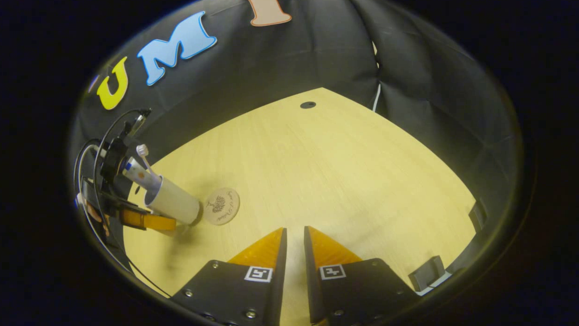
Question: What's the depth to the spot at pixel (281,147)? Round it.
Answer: Roughly 35 cm.

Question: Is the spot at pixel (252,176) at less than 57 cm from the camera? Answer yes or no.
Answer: Yes.

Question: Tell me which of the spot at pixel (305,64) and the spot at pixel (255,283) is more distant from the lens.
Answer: The spot at pixel (305,64).

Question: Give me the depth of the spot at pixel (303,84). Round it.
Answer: Roughly 54 cm.

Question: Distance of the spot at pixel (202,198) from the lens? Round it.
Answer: Roughly 30 cm.

